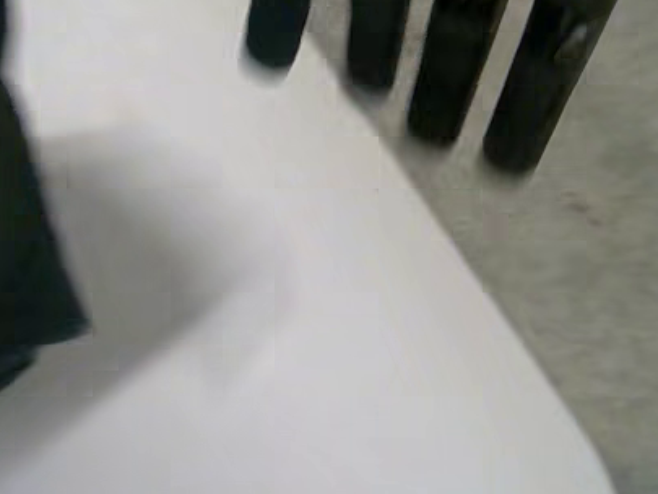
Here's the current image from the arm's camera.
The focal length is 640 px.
Please tell me the depth of the point at <99, 138> as seen from the camera. Use cm.
=> 33.3 cm
distance camera the point at <644, 407>
Use cm.
=> 59.9 cm
Looking at this photo, what's the depth of the point at <460, 434>? Use cm.
=> 48.1 cm
